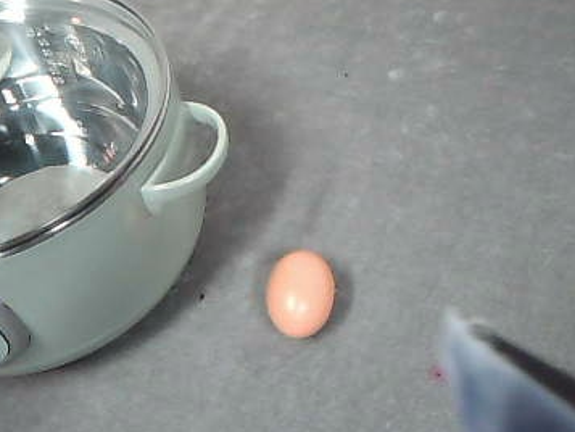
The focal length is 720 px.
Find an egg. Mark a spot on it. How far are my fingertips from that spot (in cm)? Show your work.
Where the fingertips would meet: at (237, 365), depth ≈ 12.3 cm
Egg: at (300, 290), depth ≈ 43.8 cm
Ahead = object depth - fingertip depth = 43.8 - 12.3 = 31.5 cm
Right of the fingertips ≈ 4.0 cm
Down from the fingertips ≈ 3.1 cm
Straight-line distance = √(ahead² + right² + down²) = √(31.5² + 4.0² + 3.1²) = 31.9 cm
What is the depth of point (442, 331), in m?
0.448
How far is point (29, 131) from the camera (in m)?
0.523
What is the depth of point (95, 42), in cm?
47.7
